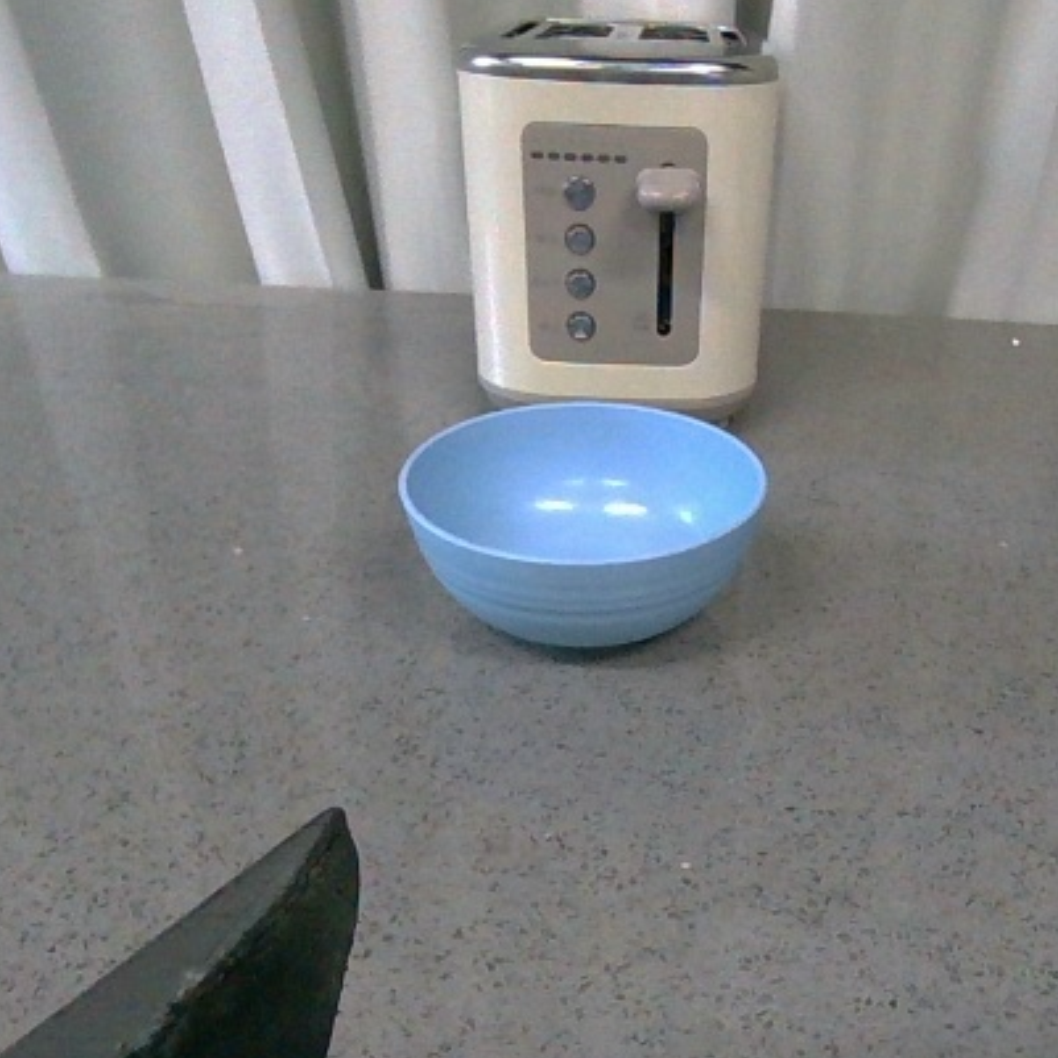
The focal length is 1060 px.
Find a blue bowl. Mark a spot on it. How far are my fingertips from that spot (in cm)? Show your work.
Where the fingertips would meet: pixel (780, 849), depth: about 10.2 cm
Blue bowl: pixel (579, 521), depth: about 44.3 cm
Ahead = object depth - fingertip depth = 44.3 - 10.2 = 34.1 cm
Right of the fingertips: about -5.4 cm
Down from the fingertips: about -6.6 cm
Distance = sqrt(ahead^2 + right^2 + down^2) = sqrt(34.1^2 + (-5.4)^2 + (-6.6)^2) = 35.2 cm
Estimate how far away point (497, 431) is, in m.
0.428
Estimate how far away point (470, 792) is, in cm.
32.0
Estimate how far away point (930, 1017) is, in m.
0.256
